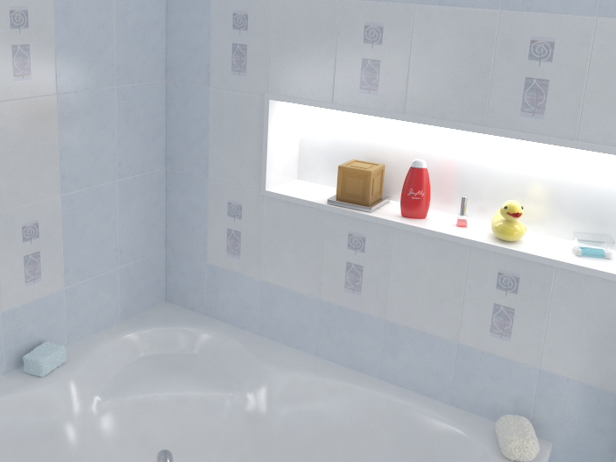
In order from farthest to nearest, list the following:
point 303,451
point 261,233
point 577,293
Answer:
point 261,233 > point 303,451 > point 577,293

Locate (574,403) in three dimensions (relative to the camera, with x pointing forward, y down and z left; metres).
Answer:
(2.27, 0.49, -0.76)

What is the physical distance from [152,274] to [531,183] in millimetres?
1462

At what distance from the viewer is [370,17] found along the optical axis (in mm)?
2325

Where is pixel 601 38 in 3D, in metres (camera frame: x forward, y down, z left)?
(1.99, -0.49, -0.74)

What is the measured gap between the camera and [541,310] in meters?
2.26

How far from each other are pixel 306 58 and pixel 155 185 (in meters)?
0.81

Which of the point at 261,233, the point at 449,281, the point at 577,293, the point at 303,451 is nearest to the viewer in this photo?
the point at 577,293

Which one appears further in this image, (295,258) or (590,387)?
(295,258)

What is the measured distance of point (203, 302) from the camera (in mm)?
2999

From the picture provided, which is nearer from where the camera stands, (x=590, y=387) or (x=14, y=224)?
(x=590, y=387)

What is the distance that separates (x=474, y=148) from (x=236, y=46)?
87 cm

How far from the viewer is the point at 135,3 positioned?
8.59 feet

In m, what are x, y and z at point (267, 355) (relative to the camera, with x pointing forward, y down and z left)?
(2.74, 0.44, 0.14)

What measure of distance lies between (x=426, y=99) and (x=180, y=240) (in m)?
1.17

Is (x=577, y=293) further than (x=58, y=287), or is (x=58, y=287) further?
(x=58, y=287)

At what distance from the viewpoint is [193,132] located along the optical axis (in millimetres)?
2819

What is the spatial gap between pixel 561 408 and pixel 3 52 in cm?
193

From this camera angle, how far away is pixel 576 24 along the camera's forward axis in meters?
2.02

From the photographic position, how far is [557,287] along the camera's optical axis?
2215mm

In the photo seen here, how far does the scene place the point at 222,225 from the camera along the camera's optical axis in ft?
9.36

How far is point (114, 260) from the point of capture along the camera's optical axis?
9.23 feet

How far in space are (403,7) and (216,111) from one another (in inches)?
31.5
